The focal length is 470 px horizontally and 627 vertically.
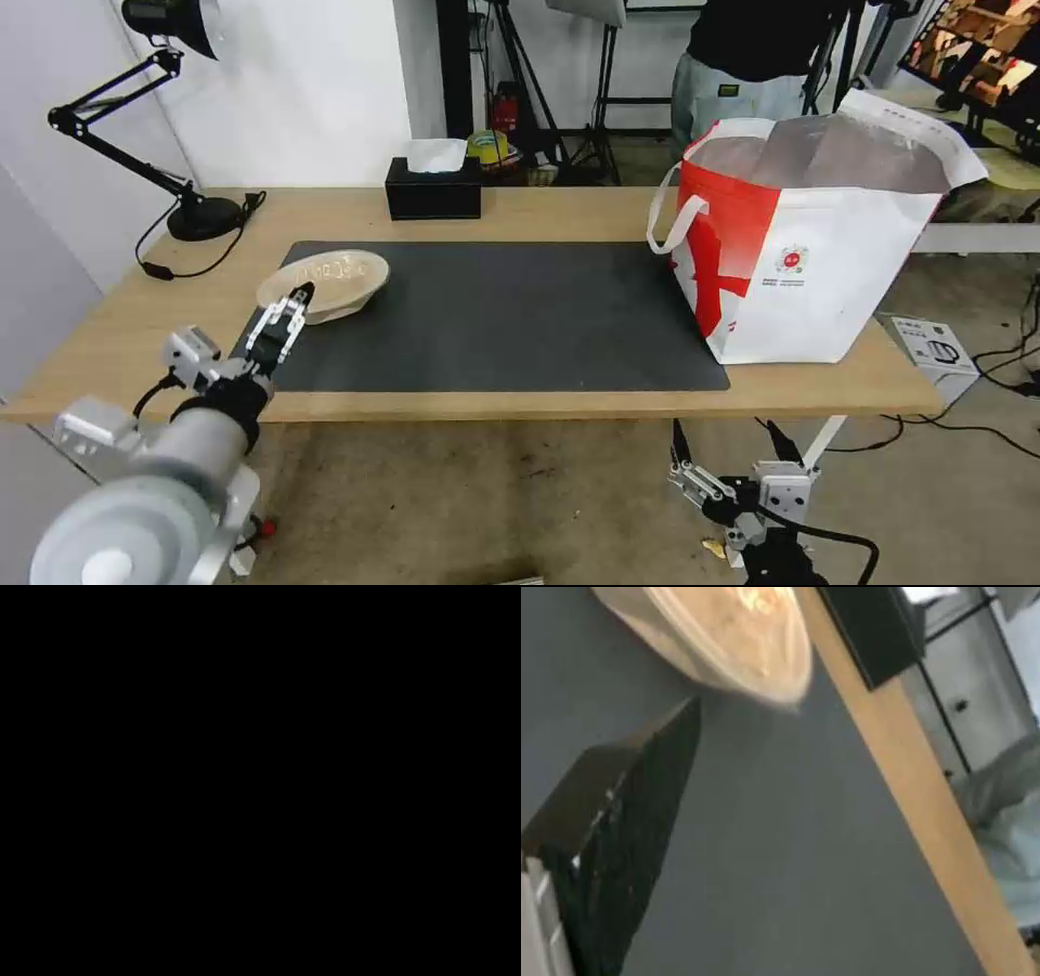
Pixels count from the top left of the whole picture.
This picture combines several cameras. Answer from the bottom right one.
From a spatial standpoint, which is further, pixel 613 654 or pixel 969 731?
pixel 969 731

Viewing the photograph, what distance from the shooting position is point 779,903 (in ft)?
1.236

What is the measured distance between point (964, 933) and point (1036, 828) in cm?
65.7

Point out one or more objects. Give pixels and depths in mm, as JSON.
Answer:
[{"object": "black tissue box", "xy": [861, 603], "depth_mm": 587}]

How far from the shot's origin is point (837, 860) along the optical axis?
1.514 ft

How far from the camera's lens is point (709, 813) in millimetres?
343

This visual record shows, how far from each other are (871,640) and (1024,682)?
2.543 metres

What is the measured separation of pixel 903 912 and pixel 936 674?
8.654 ft

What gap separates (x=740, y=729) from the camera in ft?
1.305

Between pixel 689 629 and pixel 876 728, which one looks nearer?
pixel 689 629

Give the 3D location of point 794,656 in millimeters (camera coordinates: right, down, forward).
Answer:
(12, -74, 367)

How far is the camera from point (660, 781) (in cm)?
11.0

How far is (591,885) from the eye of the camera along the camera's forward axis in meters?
0.085

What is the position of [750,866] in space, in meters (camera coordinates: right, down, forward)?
(-0.020, 0.048, 0.362)

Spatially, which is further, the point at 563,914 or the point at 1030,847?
the point at 1030,847

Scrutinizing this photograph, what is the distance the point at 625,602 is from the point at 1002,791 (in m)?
1.211

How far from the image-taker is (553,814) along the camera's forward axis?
9.0 centimetres

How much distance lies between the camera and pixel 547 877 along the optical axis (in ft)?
0.265
